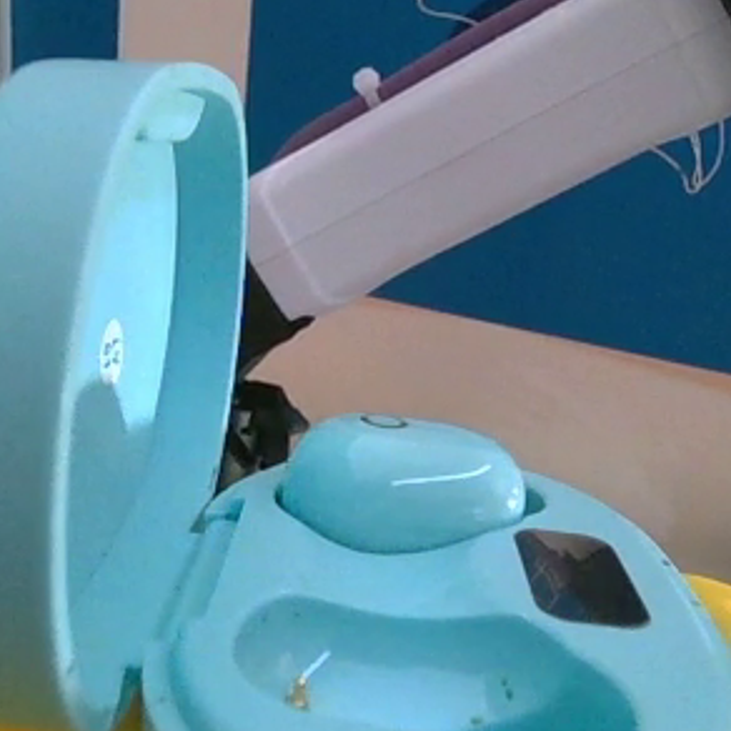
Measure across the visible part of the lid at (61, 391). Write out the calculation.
True size: about 4.6 cm
Endpoints: (11, 722), (112, 63)
Size in the image = sqrt((112 - 11)^2 + (722 - 63)^2) = 667 px
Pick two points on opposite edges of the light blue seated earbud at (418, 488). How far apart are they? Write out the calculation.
True size: about 2.3 cm
Endpoints: (285, 475), (524, 499)
Size in the image = sqrt((524 - 285)^2 + (499 - 475)^2) = 240 px
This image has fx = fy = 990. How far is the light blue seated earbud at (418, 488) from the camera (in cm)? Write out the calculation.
Depth = focal length * true size / size in the image = 990 * 2.3 / 240 = 9.5 cm
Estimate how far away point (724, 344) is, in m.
0.69
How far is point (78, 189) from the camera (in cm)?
6.4
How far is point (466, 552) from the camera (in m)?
0.09
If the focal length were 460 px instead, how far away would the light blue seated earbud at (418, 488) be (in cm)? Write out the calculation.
Depth = focal length * true size / size in the image = 460 * 2.3 / 240 = 4.4 cm
